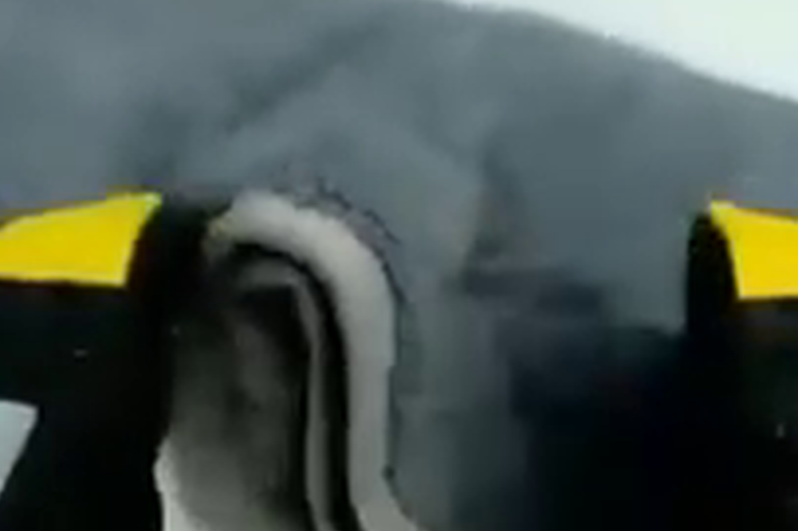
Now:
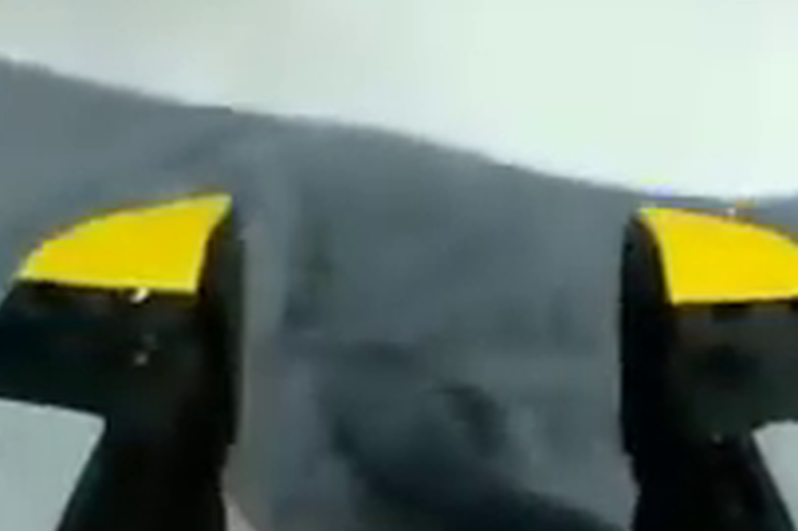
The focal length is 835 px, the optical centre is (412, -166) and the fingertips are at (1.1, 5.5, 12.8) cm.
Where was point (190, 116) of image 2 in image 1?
out of view
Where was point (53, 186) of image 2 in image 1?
[166, 62]
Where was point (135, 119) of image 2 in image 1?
out of view
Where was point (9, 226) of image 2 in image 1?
[116, 103]
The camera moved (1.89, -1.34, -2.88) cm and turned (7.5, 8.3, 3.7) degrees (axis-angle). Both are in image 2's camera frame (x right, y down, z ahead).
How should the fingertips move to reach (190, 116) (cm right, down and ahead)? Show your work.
Match in image 1: out of view, so can't triangulate
Depth ≈ 29.4 cm
Right of the camera ≈ -8.4 cm
Down from the camera ≈ 10.6 cm
From the fingertips = (right, down, depth) − fingertips = (-8.4, 10.6, 29.4) − (1.1, 5.5, 12.8) = (-9.5, 5.1, 16.6) cm
Would the fingertips close on that exact spot? no
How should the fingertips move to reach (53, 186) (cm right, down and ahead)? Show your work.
Match in image 1: (166, 62)
Lens distortion: too large to triangulate
Depth ≈ 22.1 cm
Right of the camera ≈ -11.0 cm
Down from the camera ≈ 10.7 cm
From the fingertips = (right, down, depth) − fingertips = (-11.0, 10.7, 22.1) − (1.1, 5.5, 12.8) = (-12.1, 5.2, 9.3) cm
Would the fingertips close on that exact spot? no
